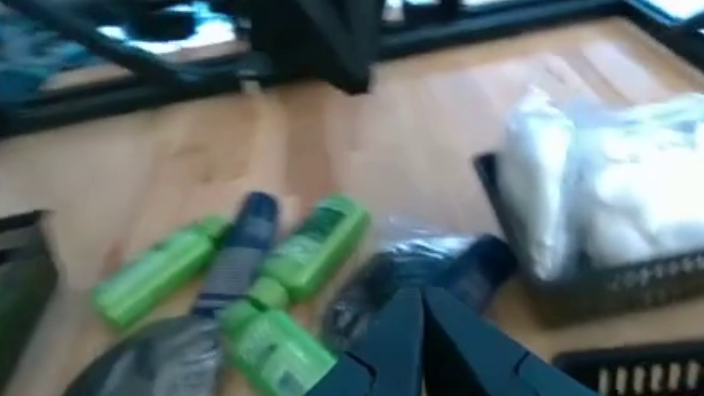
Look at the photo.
### At what distance from the camera does the spot at pixel column 55, row 340 appear (m)?
The estimated depth of the spot at pixel column 55, row 340 from the camera is 0.338 meters.

### Let me know the depth of the spot at pixel column 603, row 393. Give it in m.
The camera sees the spot at pixel column 603, row 393 at a depth of 0.199 meters.

### I'd like to know the distance between the spot at pixel column 696, row 218 and the spot at pixel column 55, row 340. Give it in m.
Measured in 3D, the distance from the spot at pixel column 696, row 218 to the spot at pixel column 55, row 340 is 0.383 meters.

